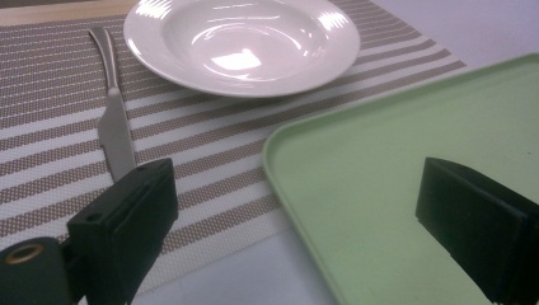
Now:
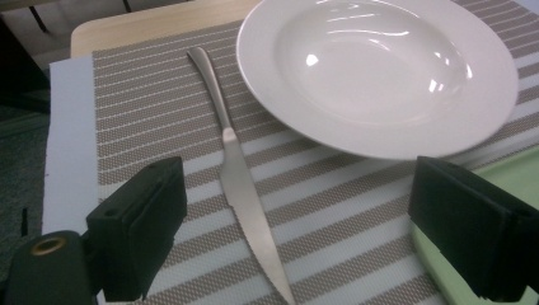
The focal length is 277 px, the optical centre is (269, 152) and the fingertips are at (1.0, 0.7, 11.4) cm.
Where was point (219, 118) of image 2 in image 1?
[108, 81]
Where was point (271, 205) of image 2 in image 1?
[143, 146]
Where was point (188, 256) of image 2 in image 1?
[50, 187]
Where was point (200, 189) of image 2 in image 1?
[76, 136]
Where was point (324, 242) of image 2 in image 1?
[186, 172]
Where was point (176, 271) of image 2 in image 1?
[33, 200]
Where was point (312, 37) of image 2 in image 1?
[201, 22]
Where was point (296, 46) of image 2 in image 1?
[187, 29]
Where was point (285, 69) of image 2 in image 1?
[174, 44]
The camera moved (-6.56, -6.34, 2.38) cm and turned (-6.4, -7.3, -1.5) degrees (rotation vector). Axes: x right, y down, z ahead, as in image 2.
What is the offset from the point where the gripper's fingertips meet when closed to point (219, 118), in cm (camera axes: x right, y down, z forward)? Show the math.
In image 1: (108, 81)
Lens distortion: small
Without the rotation = (108, 81) rotated by (6.4, 7.3, 1.5) degrees = (150, 49)
Shift in x = 150 - 219 = -69 px
Pixels from centre = 150 - 269 = -119 px
Depth = (focal length × move right - pixels from centre × move ahead) / shift = (277 × (-6.56) - (-119) × 2.38) / (-69) = (-1817.12 - (-283.22)) / (-69) = -1533.9 / (-69) = 22.2 cm
Right of the camera = (x - centre x) × depth / focal length = (219 - 269) × 22.2 / 277 = -4.0 cm
Down from the camera = (y - centre y) × depth / focal length = (118 - 152) × 22.2 / 277 = -2.7 cm
Offset = (right, down, depth) - fingertips = (-4.0, -2.7, 22.2) - (1.0, 0.7, 11.4) = (-5.0, -3.4, 10.8) cm
Between the fingers? no
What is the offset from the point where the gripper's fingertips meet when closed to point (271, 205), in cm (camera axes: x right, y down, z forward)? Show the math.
In image 1: (143, 146)
Lens distortion: small
Without the rotation = (143, 146) rotated by (6.4, 7.3, 1.5) degrees = (183, 113)
Shift in y = 113 - 205 = -92 px
Pixels from centre = 113 - 152 = -39 px
Depth = (focal length × move down - pixels from centre × move ahead) / shift = (277 × (-6.34) - (-39) × 2.38) / (-92) = (-1756.18 - (-92.82)) / (-92) = -1663.36 / (-92) = 18.1 cm
Right of the camera = (x - centre x) × depth / focal length = (271 - 269) × 18.1 / 277 = 0.1 cm
Down from the camera = (y - centre y) × depth / focal length = (205 - 152) × 18.1 / 277 = 3.5 cm
Offset = (right, down, depth) - fingertips = (0.1, 3.5, 18.1) - (1.0, 0.7, 11.4) = (-0.9, 2.8, 6.7) cm
Between the fingers? no
